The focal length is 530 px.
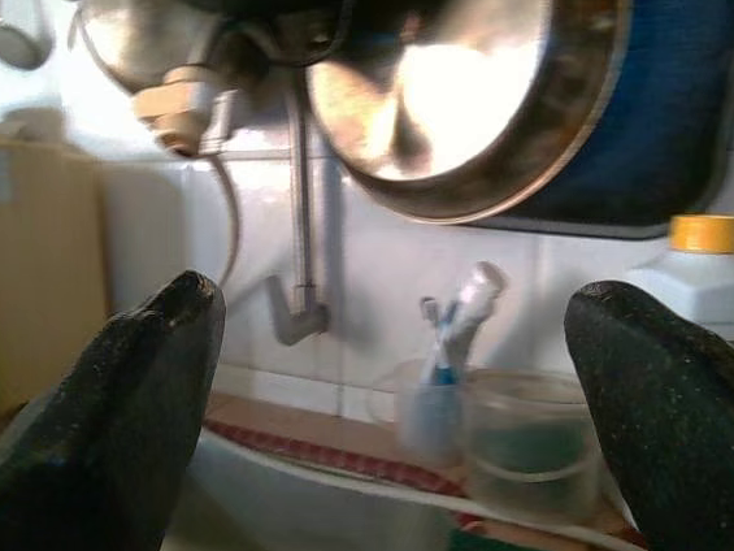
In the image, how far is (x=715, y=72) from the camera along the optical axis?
1.146ft

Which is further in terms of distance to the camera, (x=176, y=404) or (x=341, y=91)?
(x=341, y=91)

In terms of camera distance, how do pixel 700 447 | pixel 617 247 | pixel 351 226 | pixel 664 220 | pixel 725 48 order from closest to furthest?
pixel 700 447
pixel 725 48
pixel 664 220
pixel 617 247
pixel 351 226

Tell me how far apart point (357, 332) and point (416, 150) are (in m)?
0.207

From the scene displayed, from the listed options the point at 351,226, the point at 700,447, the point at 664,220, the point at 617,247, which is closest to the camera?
the point at 700,447

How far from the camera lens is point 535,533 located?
1.219ft

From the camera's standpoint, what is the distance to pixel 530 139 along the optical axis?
0.373 metres

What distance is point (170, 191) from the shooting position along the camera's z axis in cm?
60.1

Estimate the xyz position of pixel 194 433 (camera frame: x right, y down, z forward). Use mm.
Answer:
(-28, 26, 85)

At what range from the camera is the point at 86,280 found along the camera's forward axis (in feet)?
1.957

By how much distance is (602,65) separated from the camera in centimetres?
34.8

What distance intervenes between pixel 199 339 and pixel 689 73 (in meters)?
0.388

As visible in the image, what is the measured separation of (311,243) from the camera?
51.3cm

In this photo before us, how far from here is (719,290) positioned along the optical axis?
0.330 meters

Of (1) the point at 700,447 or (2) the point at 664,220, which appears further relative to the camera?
(2) the point at 664,220

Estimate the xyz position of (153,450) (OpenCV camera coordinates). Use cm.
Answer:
(-2.9, 2.3, 6.9)

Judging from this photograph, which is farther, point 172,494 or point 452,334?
point 452,334

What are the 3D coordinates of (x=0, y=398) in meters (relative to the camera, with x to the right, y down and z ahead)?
(-0.359, 0.120, 0.501)

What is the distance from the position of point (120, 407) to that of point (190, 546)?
1.888 ft

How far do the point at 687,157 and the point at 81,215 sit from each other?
23.19 inches

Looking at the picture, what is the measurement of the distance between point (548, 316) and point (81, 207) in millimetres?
511

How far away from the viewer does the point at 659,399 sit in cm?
7.5

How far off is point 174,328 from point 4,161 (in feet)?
1.793
